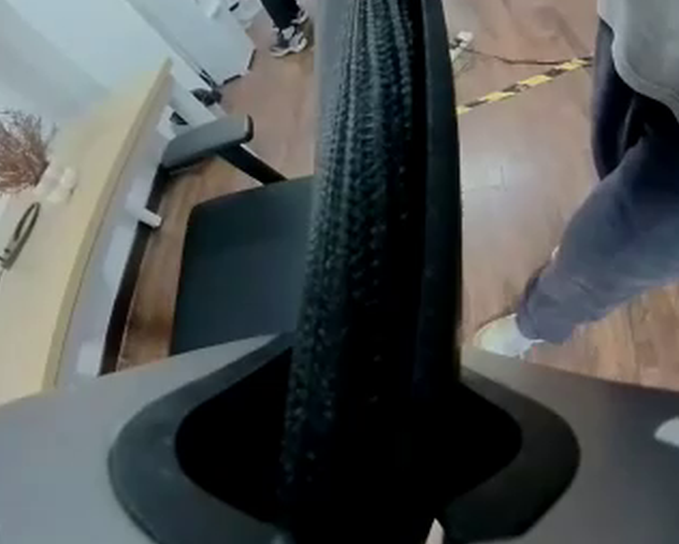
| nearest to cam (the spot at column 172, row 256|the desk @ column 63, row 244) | the desk @ column 63, row 244 |
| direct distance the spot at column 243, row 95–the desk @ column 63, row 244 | 151.4 centimeters |
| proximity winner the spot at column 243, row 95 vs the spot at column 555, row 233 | the spot at column 555, row 233 |
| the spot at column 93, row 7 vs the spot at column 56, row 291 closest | the spot at column 56, row 291 |
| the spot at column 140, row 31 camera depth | 119.6 centimeters |
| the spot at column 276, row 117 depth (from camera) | 148.3 centimeters |
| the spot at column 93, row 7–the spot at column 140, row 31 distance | 28.3 centimeters |
